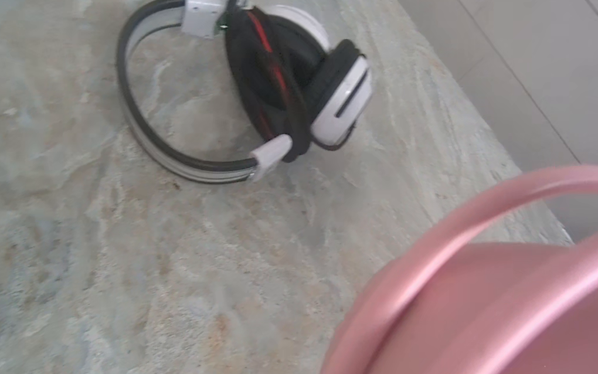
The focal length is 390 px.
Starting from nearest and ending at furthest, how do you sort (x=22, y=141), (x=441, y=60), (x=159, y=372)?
(x=159, y=372), (x=22, y=141), (x=441, y=60)

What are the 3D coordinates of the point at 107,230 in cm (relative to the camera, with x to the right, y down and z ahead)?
(-14.4, 3.1, 29.0)

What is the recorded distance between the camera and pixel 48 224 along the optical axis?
272 mm

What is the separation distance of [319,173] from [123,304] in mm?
229

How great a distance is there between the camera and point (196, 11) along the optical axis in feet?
1.156

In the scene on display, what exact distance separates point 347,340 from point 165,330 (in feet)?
0.801

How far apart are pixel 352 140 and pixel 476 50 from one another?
36.7 centimetres

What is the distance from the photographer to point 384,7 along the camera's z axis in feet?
2.157

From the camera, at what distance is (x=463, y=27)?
0.704 meters

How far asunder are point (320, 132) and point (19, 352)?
0.274 metres

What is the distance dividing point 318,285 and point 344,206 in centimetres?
9.5

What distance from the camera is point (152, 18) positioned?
34.1cm

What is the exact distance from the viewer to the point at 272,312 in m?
0.322

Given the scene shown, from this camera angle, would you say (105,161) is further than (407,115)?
No

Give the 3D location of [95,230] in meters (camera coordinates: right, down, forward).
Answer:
(-0.151, 0.031, 0.285)

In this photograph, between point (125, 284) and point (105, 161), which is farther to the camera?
point (105, 161)

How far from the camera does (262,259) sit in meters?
0.342

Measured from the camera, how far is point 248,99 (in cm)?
39.5

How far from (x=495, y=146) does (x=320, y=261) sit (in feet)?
1.339

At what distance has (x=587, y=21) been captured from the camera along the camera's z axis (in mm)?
592

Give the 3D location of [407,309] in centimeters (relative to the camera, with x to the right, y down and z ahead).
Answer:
(2.0, 2.1, 7.1)

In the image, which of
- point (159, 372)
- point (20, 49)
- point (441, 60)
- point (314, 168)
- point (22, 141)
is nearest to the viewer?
point (159, 372)

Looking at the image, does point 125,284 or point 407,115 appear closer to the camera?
point 125,284
